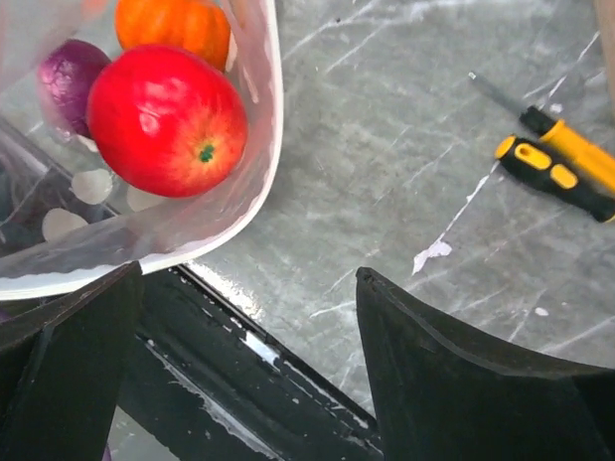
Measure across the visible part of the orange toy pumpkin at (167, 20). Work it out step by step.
True span ≈ 7.5 cm
Edges: (116, 9), (229, 34)
Span in the image = √((229 - 116)² + (34 - 9)²) = 116 px
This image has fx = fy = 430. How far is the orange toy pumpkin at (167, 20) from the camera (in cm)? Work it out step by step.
Depth = focal length × true span / span in the image = 430 × 7.5 / 116 = 27.8 cm
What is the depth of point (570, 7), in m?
0.30
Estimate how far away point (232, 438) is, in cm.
33.3
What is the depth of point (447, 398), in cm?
7.4
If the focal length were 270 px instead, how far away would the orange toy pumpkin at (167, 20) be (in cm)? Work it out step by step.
Depth = focal length × true span / span in the image = 270 × 7.5 / 116 = 17.5 cm
